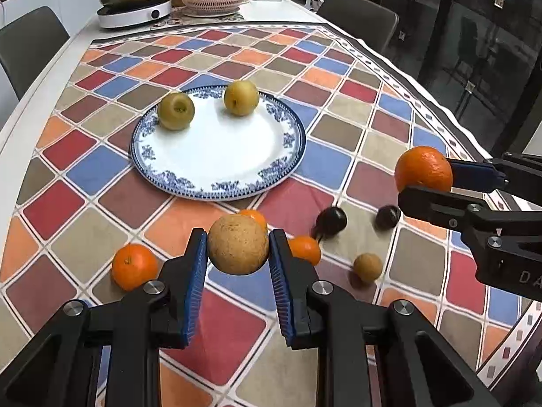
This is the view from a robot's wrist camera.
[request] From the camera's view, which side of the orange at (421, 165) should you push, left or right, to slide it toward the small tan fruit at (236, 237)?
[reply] right
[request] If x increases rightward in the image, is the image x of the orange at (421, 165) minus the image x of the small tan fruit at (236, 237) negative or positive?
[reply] positive
